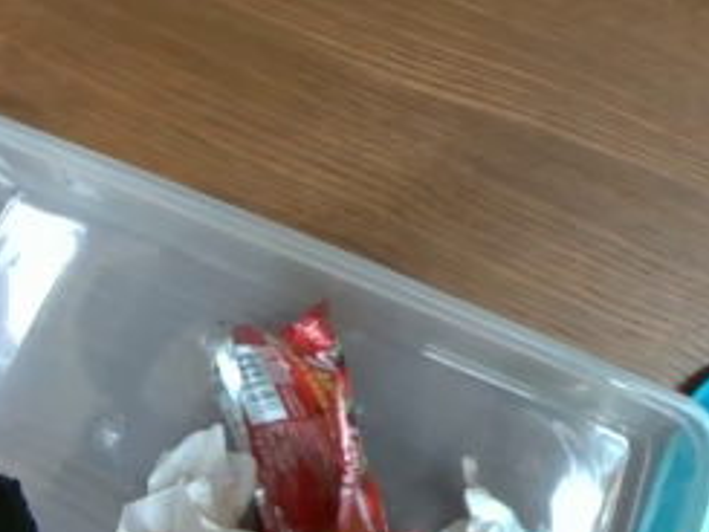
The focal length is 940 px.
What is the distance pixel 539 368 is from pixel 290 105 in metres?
0.180

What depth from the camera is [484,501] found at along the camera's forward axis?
0.338 meters

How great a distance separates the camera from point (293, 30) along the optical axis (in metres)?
0.442

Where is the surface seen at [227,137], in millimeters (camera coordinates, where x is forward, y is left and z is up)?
(436, 56, 59)

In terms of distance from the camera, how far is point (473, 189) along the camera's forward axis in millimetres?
417

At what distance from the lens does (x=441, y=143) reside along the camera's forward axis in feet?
1.386

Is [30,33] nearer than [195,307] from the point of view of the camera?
No

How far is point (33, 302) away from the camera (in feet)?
1.393

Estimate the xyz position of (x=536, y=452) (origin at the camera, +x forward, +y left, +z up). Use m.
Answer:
(0.389, -0.076, -0.077)

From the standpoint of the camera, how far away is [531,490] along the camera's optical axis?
38.6 cm

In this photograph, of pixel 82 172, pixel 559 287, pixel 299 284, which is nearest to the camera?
pixel 82 172

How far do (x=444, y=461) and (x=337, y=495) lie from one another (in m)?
0.055

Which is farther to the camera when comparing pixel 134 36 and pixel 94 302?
pixel 134 36

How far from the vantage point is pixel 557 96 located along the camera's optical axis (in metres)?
0.419

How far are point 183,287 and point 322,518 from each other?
11.8cm

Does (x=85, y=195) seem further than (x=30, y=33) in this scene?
No

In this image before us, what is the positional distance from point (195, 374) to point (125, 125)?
12.0cm

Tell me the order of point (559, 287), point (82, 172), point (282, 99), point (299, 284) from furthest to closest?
point (282, 99) → point (559, 287) → point (299, 284) → point (82, 172)

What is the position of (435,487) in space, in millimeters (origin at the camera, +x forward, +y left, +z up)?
(391, -34, -90)

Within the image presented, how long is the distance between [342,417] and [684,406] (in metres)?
0.124

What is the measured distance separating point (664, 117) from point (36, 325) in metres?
0.289

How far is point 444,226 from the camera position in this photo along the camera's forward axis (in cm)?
41.5

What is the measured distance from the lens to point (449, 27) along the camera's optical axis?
0.433m
